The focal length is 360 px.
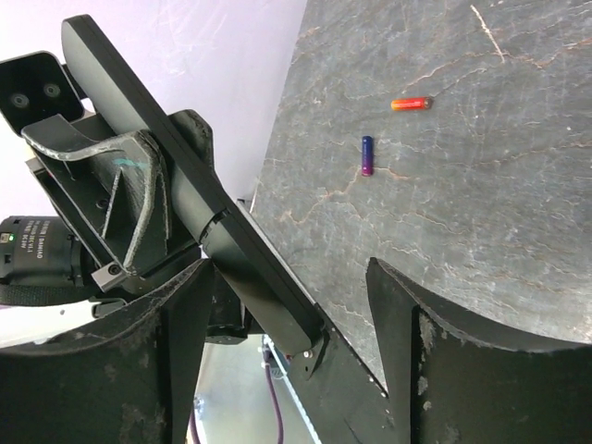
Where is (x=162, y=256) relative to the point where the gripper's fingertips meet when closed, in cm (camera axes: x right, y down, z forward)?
(-6.3, -0.1, 3.0)

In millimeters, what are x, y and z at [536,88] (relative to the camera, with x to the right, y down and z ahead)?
(164, -91, 242)

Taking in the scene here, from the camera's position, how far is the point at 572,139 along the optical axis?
0.22m

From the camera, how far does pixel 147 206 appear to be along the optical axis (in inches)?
5.45

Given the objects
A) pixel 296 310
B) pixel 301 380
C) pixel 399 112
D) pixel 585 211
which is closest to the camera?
pixel 296 310

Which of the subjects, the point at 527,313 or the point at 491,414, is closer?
the point at 491,414

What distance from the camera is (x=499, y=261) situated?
251 mm

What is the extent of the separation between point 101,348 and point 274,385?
483mm

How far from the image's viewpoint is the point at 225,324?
40.1 centimetres

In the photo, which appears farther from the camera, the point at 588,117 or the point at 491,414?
the point at 588,117

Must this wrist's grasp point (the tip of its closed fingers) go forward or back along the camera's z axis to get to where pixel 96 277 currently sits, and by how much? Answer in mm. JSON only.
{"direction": "forward", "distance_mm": 28}

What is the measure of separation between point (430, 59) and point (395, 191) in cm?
12.5

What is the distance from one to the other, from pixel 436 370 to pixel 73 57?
0.17 m

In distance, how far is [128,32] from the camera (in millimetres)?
541

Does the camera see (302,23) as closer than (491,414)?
No

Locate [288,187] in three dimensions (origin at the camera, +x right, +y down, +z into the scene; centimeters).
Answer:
(-1.0, -5.4, 55.3)

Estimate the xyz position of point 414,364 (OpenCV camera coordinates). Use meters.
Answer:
(0.031, 0.037, 0.092)

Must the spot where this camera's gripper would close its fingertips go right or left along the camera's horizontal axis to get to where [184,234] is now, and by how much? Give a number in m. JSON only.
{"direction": "left", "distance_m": 0.054}

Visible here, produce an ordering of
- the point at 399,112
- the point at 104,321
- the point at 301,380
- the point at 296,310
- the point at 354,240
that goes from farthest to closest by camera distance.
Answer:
the point at 301,380 > the point at 354,240 > the point at 399,112 > the point at 296,310 > the point at 104,321

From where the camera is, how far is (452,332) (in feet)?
0.25

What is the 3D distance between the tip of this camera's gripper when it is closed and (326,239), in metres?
0.30

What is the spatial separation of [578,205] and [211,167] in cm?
21.5

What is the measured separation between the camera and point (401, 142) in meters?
0.35

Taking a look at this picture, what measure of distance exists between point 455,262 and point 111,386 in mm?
270

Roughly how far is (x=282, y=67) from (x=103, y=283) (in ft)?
1.86

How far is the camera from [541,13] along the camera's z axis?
0.806 ft

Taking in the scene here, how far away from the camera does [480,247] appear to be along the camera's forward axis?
265 mm
